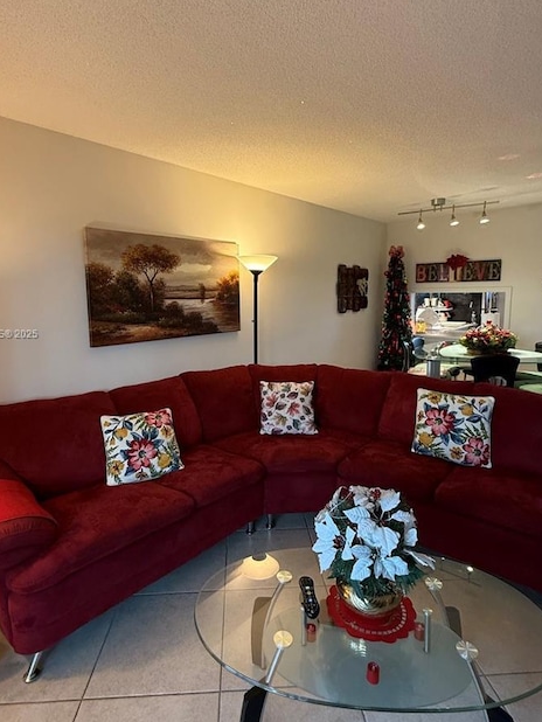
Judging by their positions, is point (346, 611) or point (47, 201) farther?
point (47, 201)

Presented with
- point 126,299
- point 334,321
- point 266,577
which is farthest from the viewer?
point 334,321

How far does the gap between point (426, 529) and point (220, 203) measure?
9.37ft

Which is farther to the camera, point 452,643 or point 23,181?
point 23,181

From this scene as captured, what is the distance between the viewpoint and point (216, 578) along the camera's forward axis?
1.77 metres

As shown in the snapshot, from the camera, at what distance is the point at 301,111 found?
216cm

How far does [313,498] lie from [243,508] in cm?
46

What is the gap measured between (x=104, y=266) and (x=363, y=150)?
1956mm

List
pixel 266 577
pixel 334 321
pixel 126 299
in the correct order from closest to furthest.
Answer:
pixel 266 577
pixel 126 299
pixel 334 321

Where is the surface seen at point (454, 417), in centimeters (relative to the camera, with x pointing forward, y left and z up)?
(256, -112, -33)

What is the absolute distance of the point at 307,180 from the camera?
354 cm

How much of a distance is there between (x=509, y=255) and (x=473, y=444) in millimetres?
3386

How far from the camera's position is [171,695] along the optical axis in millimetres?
1663

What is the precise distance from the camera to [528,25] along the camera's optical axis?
1.46m

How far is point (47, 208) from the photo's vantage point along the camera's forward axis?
7.88ft

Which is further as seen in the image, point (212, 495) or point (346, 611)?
point (212, 495)

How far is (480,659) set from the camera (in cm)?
141

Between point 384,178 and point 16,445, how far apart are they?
3.36 metres

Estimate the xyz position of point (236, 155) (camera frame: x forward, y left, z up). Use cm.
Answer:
(288, 25, 150)

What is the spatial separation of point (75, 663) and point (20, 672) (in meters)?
0.21

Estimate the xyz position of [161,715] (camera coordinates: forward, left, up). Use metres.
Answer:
(1.59, 0.41, -1.30)

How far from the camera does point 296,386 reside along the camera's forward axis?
3134mm

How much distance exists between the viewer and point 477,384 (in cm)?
271
